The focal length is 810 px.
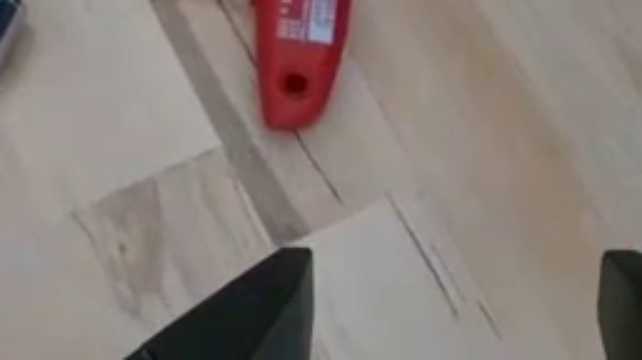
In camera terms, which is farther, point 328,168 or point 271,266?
point 328,168

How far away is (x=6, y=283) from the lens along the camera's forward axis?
0.19 meters

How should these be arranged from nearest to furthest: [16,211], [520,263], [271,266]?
[271,266] < [16,211] < [520,263]

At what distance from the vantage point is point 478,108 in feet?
0.75

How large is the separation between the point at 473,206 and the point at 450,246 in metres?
0.01

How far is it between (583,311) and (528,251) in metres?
0.02

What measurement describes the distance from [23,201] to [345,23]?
0.09 m

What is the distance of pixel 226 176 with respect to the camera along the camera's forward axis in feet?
0.69

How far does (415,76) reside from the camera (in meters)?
0.23

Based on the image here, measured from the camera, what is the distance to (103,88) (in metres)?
0.21

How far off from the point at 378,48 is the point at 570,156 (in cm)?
6.4

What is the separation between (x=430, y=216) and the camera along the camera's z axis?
0.22m

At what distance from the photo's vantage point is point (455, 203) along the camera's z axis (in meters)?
0.22

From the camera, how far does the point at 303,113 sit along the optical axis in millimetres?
207

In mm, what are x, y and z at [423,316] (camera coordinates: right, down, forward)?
(27, 35, 209)

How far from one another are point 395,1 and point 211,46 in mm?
55

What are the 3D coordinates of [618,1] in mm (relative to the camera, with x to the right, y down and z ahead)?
(95, -57, 247)

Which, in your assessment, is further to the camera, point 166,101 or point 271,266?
point 166,101

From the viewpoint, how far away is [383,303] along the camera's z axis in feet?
0.68

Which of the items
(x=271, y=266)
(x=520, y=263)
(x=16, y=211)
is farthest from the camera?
(x=520, y=263)

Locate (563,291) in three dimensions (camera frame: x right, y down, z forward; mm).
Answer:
(66, 30, 218)

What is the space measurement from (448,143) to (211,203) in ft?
0.22
